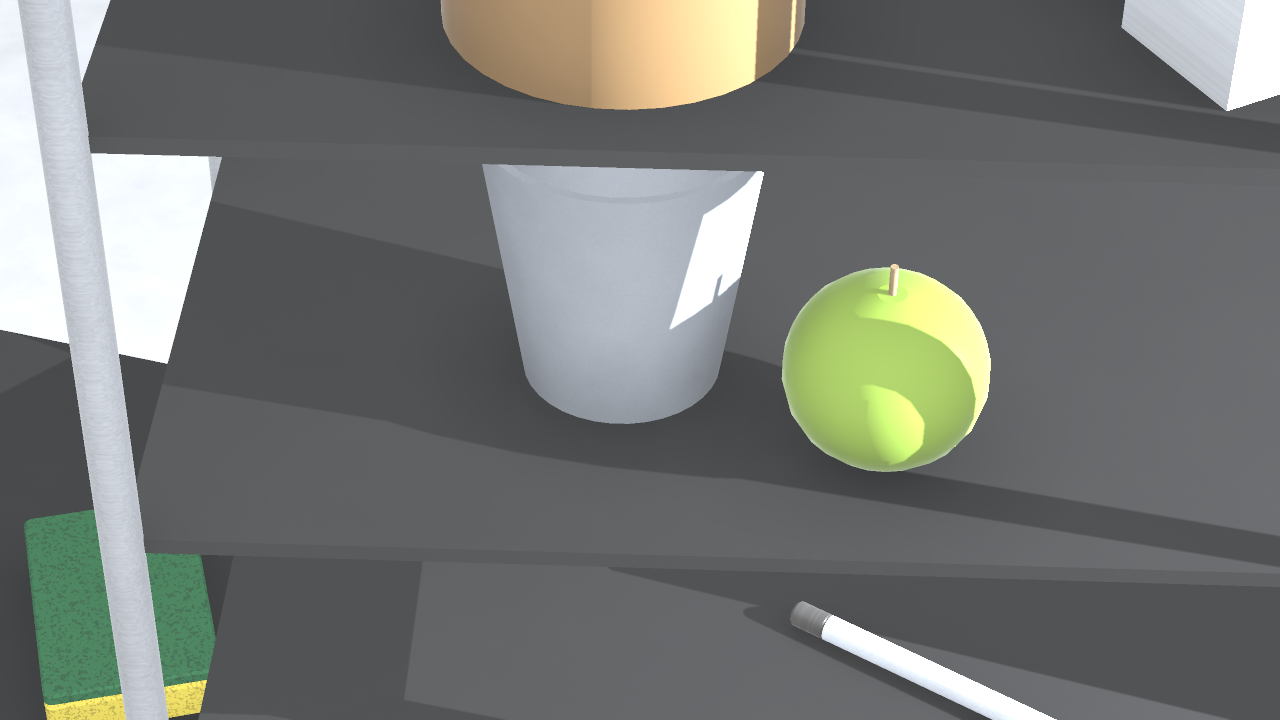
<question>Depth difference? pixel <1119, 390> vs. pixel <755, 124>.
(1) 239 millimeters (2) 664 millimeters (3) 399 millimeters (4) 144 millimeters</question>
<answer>(4) 144 millimeters</answer>
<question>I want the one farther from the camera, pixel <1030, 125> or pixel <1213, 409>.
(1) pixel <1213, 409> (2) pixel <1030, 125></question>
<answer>(1) pixel <1213, 409></answer>
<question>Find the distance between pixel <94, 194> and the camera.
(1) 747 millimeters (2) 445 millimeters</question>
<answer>(1) 747 millimeters</answer>
